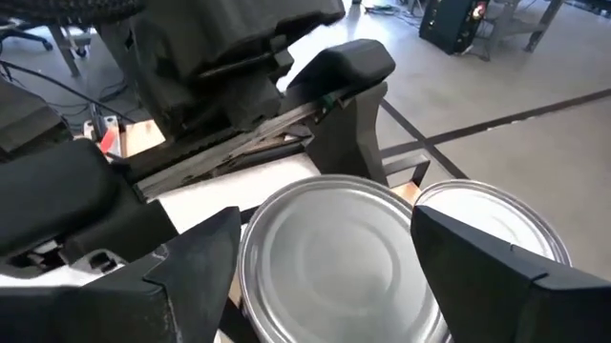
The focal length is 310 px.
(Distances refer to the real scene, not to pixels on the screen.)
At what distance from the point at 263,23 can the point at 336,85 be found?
8.2 centimetres

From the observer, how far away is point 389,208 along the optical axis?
0.141 meters

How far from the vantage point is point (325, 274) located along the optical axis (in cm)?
12.2

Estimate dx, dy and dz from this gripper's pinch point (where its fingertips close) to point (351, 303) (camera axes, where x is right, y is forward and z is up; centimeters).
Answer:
(0.7, 0.6, -3.1)

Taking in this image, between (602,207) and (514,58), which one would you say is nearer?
(602,207)

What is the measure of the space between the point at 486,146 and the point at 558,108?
33.07 inches

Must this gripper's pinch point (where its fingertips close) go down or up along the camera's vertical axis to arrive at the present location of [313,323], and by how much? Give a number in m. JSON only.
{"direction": "down", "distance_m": 0.036}

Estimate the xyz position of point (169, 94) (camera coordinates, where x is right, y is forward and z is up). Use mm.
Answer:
(-48, 111, 27)

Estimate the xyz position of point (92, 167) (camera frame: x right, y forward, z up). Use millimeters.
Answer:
(-66, 96, 1)

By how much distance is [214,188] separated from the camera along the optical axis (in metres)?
0.479

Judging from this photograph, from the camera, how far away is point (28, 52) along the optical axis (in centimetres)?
239.2

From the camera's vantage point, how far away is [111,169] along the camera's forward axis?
0.101 m

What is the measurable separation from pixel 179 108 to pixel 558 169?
221.7cm

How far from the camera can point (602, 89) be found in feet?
7.869

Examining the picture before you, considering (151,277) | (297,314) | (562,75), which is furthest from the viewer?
(562,75)

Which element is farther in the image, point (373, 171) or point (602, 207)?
point (602, 207)

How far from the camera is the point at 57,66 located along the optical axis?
2.234m

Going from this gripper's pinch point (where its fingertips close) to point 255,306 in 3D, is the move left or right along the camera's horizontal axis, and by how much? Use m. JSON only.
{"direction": "left", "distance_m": 0.028}

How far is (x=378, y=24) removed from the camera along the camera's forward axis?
3.232 metres

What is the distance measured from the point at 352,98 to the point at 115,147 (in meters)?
0.459

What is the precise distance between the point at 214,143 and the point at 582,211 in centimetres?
202.0

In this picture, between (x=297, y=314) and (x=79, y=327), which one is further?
(x=297, y=314)

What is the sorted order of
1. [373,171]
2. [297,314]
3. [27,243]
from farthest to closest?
[373,171] > [297,314] > [27,243]

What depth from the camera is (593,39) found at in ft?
10.088

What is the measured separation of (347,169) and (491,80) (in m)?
2.803

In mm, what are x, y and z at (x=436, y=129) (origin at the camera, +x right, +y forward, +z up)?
(845, 1966, 265)

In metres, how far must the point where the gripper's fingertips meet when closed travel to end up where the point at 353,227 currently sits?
0.029
